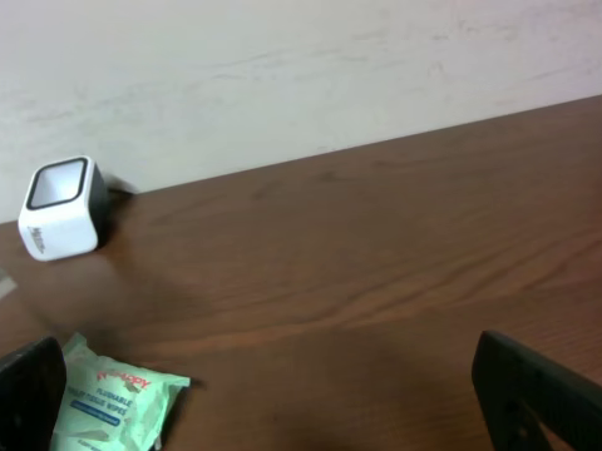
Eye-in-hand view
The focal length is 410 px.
The camera is separated from the spot at pixel (x=174, y=207) by 54.8 centimeters.
Comparing how far the spot at pixel (x=94, y=60) and the spot at pixel (x=563, y=404) are from the camera, the farther is the spot at pixel (x=94, y=60).
The spot at pixel (x=434, y=313) lies at roughly 32.7 centimeters from the camera.
The z-distance from the camera to the spot at pixel (x=212, y=100) is 55.5 centimeters.
As the crow flies, the spot at pixel (x=94, y=60) to the spot at pixel (x=434, y=313) is 50.0 centimeters.
